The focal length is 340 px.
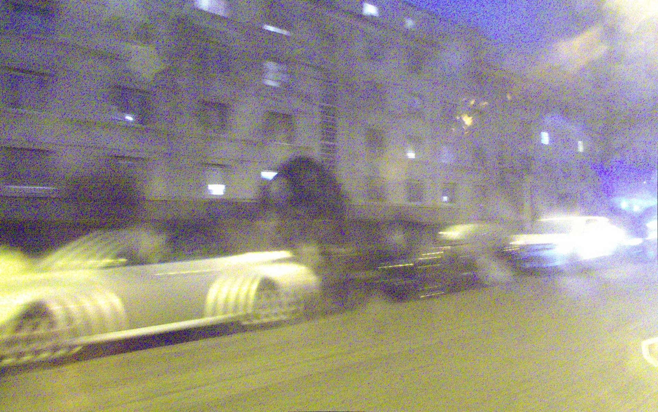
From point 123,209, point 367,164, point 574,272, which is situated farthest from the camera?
point 367,164

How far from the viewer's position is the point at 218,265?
4.27 meters

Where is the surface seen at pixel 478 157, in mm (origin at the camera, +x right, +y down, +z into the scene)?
(12223, -4082, 28106)

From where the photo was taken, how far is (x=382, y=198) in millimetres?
22750

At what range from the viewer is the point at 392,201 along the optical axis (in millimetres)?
23012

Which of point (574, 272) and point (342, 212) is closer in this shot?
point (574, 272)

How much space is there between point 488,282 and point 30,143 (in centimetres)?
1713

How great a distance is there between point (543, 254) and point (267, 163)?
1373cm

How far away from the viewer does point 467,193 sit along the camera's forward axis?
27087 mm

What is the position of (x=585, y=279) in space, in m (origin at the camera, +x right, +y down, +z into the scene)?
(5.76, 1.56, 7.65)

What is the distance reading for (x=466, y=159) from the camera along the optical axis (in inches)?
1064

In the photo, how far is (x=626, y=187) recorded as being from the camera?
42.9 meters

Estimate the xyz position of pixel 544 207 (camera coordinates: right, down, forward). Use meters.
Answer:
(20.81, -0.06, 32.91)

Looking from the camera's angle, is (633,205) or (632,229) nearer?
(632,229)

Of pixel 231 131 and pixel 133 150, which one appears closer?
pixel 133 150

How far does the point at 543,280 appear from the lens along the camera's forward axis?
780 cm

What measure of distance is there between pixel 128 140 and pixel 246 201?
5.92 meters

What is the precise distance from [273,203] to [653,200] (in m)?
59.5

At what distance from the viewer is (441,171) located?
2556 centimetres

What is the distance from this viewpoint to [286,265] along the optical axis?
471 cm

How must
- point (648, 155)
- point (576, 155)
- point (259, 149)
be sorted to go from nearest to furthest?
1. point (259, 149)
2. point (576, 155)
3. point (648, 155)

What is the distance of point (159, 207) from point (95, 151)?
3376mm

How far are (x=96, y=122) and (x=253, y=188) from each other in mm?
7392
